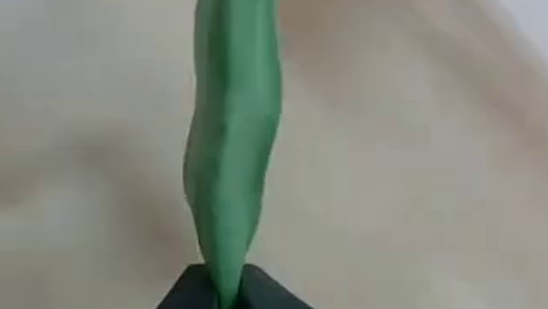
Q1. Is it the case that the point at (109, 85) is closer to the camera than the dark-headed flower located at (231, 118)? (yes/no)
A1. No.

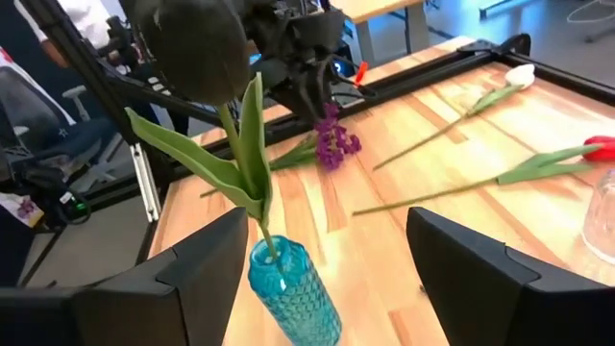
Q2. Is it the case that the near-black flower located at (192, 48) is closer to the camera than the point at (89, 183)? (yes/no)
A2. Yes.

